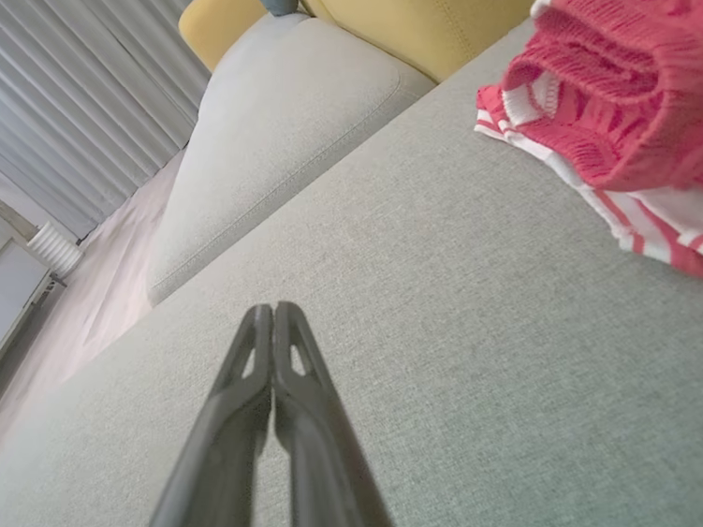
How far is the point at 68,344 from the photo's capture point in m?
1.981

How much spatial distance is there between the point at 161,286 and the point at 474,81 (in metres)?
0.536

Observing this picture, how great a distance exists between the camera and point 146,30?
3262 mm

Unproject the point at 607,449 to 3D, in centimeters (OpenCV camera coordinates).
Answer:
(8.6, 6.3, 16.9)

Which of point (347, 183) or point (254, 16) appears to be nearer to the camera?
point (347, 183)

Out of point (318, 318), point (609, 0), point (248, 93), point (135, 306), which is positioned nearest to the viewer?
point (609, 0)

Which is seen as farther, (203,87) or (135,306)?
(203,87)

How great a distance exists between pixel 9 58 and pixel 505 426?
14.004 feet

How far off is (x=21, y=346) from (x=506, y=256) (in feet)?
10.639

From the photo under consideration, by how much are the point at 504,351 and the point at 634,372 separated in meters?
0.047

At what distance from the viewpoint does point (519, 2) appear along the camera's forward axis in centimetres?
53.8

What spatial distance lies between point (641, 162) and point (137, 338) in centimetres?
46.4

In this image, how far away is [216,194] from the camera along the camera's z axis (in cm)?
73.1

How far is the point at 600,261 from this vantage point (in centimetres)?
21.3

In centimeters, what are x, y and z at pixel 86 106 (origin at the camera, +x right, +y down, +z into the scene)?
(-210.2, -127.0, 341.7)

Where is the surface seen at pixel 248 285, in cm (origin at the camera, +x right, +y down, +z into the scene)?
(-8.6, 1.9, 37.8)

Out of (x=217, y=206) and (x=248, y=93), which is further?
(x=248, y=93)

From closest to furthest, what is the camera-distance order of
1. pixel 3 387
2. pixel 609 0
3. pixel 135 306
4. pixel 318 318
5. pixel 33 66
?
pixel 609 0
pixel 318 318
pixel 135 306
pixel 3 387
pixel 33 66

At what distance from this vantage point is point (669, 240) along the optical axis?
19.1 cm

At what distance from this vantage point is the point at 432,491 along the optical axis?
18.8 cm

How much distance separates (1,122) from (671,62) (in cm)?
444.2

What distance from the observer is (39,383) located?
6.092 ft

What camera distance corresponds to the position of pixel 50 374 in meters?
1.866
